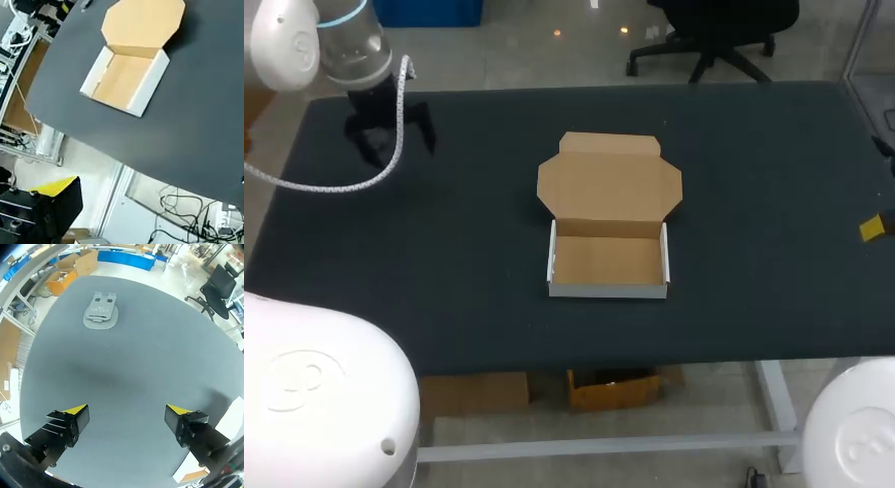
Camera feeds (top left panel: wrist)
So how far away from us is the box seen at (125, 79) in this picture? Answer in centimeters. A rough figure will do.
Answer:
52 centimeters
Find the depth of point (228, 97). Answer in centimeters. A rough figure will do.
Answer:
33 centimeters
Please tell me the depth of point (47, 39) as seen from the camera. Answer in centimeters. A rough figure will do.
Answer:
159 centimeters
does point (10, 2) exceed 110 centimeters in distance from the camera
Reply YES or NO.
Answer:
NO
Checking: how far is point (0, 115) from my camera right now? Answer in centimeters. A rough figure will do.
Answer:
143 centimeters
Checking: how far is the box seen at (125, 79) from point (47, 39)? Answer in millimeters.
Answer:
1355 millimeters
